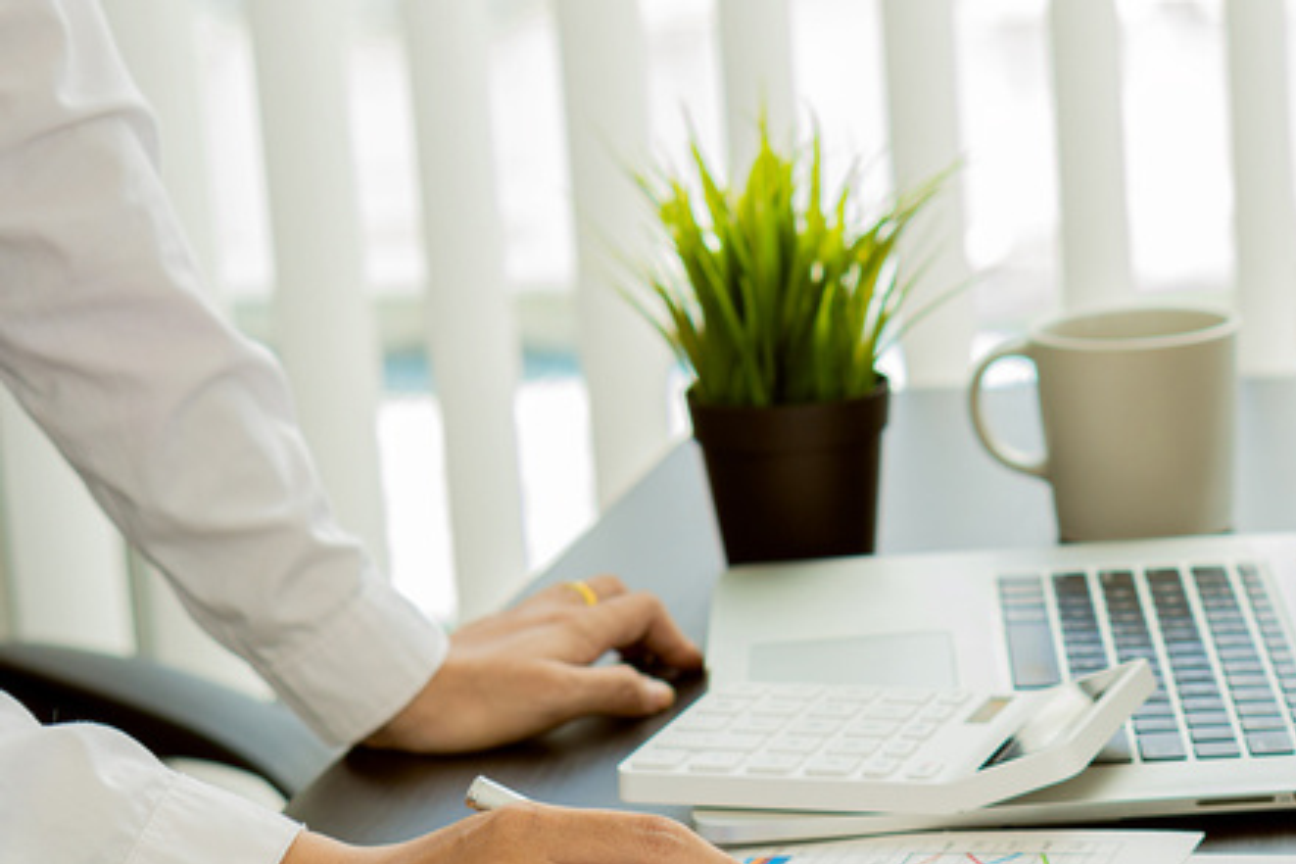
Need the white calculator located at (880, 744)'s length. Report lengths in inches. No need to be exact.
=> 7
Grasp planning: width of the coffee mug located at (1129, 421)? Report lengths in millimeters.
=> 116
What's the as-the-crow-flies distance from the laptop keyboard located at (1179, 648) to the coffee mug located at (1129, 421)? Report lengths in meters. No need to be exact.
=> 0.18
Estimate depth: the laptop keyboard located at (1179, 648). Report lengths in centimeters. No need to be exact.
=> 122
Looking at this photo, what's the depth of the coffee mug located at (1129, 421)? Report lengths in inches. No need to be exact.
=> 54
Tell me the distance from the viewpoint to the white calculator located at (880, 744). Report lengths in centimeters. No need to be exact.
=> 110
